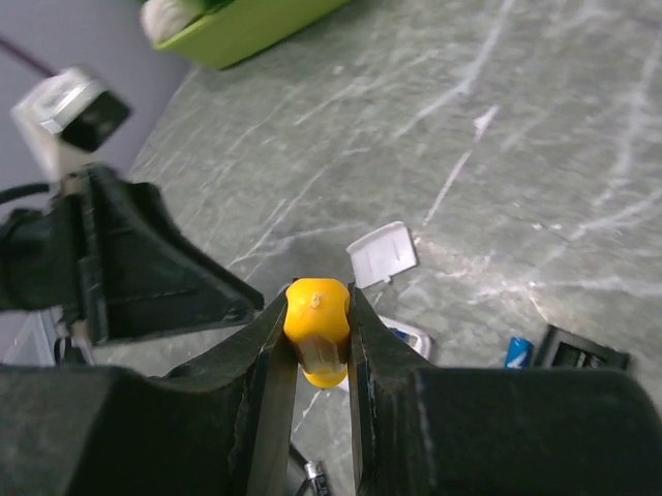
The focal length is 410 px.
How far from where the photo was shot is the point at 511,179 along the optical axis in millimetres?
261

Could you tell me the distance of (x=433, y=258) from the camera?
27.5 cm

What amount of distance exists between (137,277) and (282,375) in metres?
0.153

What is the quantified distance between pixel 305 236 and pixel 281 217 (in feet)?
0.132

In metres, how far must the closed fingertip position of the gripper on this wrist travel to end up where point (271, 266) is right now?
0.223

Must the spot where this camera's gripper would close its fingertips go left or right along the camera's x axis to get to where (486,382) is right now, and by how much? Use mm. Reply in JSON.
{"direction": "right", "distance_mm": 18}

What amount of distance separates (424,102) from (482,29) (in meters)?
0.071

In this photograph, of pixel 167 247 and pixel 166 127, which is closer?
pixel 167 247

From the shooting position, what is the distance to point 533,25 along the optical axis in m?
0.289

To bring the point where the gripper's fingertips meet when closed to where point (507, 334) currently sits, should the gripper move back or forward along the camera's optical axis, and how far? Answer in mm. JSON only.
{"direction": "forward", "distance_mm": 83}

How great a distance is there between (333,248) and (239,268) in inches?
4.37

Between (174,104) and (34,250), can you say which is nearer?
(34,250)

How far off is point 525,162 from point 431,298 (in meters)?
0.106

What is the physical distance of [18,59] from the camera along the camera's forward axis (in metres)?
0.527

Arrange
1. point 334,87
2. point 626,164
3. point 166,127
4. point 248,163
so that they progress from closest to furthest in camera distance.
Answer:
1. point 626,164
2. point 334,87
3. point 248,163
4. point 166,127

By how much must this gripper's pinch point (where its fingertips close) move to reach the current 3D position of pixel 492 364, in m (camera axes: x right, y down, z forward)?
(0.093, 0.049, 0.082)

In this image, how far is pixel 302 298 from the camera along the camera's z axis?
111 millimetres

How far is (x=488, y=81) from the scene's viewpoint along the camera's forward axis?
29.6cm

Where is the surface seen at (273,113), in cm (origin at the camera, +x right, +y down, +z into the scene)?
(-7.1, -14.5, 44.5)

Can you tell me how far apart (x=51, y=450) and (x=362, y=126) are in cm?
35.0

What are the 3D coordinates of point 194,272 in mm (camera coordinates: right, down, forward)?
(-83, 15, 236)

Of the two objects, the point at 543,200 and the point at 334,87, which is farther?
the point at 334,87

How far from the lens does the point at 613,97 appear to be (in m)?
0.240

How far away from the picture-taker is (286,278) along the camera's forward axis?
350mm

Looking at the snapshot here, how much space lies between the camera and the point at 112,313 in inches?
8.74

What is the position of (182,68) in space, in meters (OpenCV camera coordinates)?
(-0.251, -0.284, 0.649)

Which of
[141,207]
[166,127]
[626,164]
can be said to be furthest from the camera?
[166,127]
